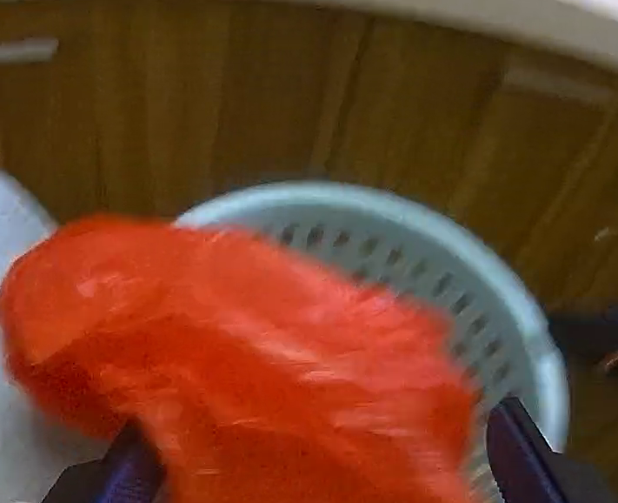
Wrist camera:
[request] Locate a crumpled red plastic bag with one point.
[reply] [243, 394]
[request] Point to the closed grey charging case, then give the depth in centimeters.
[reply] Closed grey charging case not found
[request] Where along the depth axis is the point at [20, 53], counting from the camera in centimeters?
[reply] 31.7 centimetres
